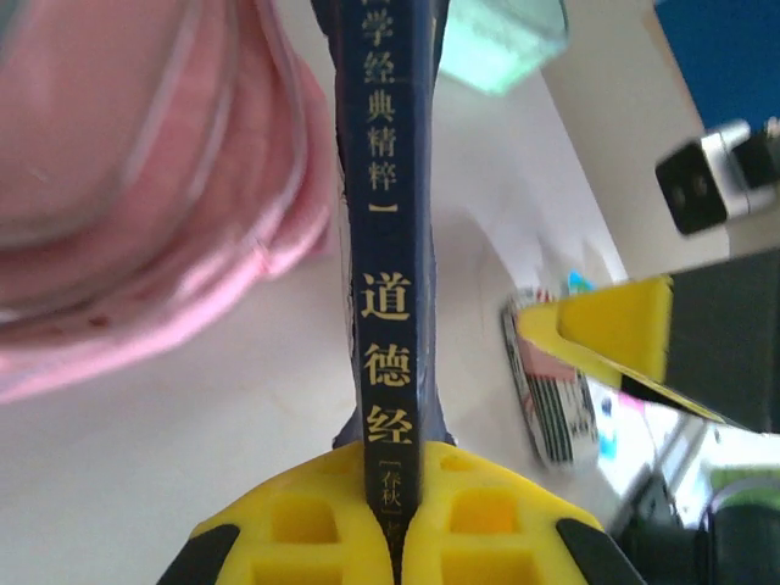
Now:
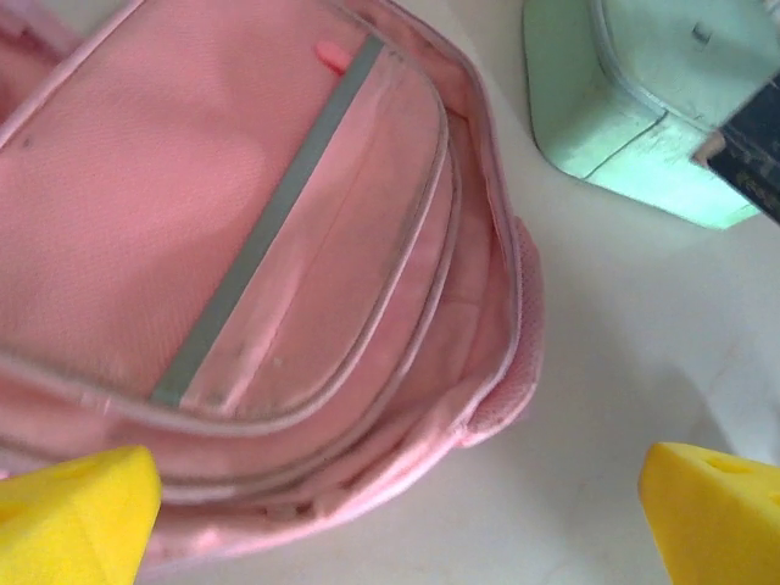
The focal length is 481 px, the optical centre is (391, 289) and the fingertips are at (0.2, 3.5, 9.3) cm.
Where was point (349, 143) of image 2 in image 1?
out of view
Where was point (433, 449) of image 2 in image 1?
[234, 266]
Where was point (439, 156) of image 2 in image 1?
out of view
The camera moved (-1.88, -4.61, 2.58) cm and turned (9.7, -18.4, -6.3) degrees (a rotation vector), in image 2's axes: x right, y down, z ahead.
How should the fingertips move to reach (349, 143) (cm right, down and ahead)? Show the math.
In image 1: out of view, so can't triangulate
Estimated depth ≈ 21.4 cm
Right of the camera = (x - centre x) * depth / focal length = (349 - 391) * 21.4 / 481 = -1.9 cm
Down from the camera = (y - centre y) * depth / focal length = (143 - 289) * 21.4 / 481 = -6.5 cm
Offset = (right, down, depth) - fingertips = (-1.9, -6.5, 21.4) - (0.2, 3.5, 9.3) = (-2.1, -10.0, 12.1) cm
Would the fingertips close on that exact spot? no
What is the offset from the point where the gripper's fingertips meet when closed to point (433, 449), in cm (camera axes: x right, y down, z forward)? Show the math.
In image 1: (234, 266)
Lens distortion: small
Without the rotation = (234, 266) rotated by (-9.7, 18.4, 6.3) degrees = (392, 339)
Shift in y = 339 - 449 = -110 px
Pixels from centre = 339 - 289 = 50 px
Depth = (focal length * move down - pixels from centre * move ahead) / shift = (481 * (-4.61) - 50 * 2.58) / (-110) = (-2217.41 - 129) / (-110) = -2346.41 / (-110) = 21.3 cm
Right of the camera = (x - centre x) * depth / focal length = (433 - 391) * 21.3 / 481 = 1.9 cm
Down from the camera = (y - centre y) * depth / focal length = (449 - 289) * 21.3 / 481 = 7.1 cm
Offset = (right, down, depth) - fingertips = (1.9, 7.1, 21.3) - (0.2, 3.5, 9.3) = (1.7, 3.6, 12.0) cm
Would the fingertips close on that exact spot? no
